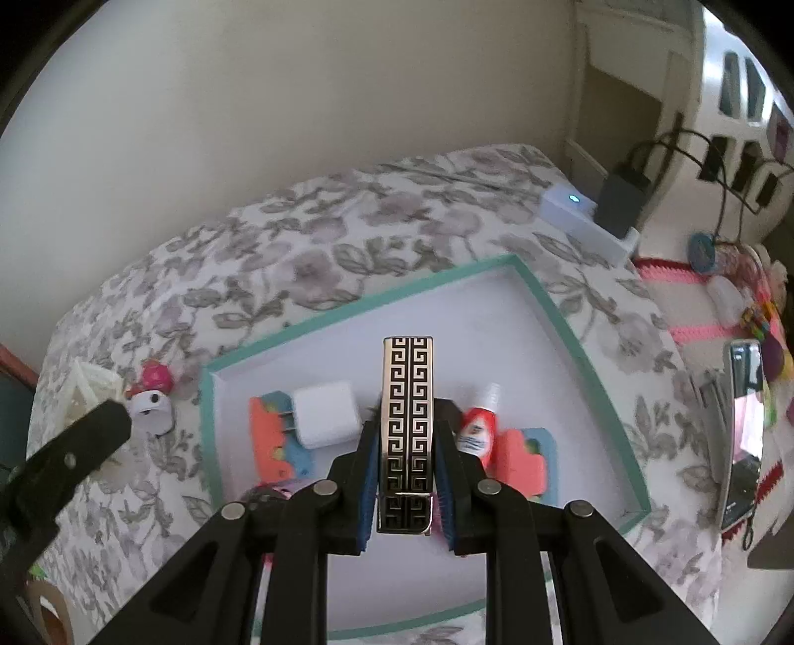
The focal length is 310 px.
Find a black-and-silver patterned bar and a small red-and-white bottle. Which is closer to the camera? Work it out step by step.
Black-and-silver patterned bar: at (407, 387), depth ≈ 11.7 cm
Small red-and-white bottle: at (479, 422), depth ≈ 18.6 cm
Comparison: 11.7 < 18.6
Closer: black-and-silver patterned bar
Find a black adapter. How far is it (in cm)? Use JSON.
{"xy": [621, 199], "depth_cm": 20.1}
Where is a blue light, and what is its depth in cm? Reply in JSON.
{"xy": [574, 198], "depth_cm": 26.4}
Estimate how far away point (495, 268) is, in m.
0.24
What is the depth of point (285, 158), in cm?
38.4
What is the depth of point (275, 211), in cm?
36.9
